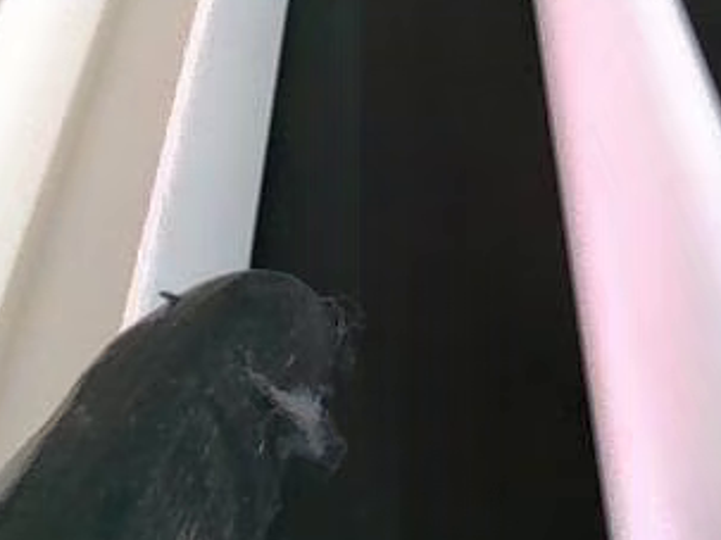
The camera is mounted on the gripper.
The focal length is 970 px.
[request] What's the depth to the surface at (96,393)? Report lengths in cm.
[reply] Approximately 8 centimetres
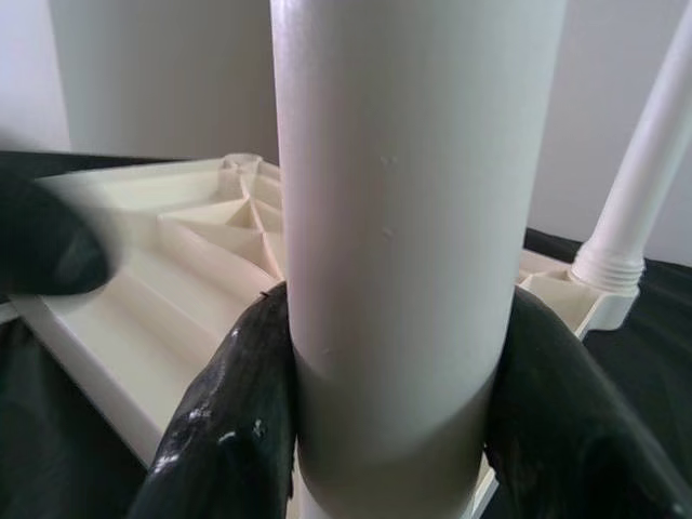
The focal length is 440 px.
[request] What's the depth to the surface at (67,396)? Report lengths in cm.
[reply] Approximately 24 centimetres
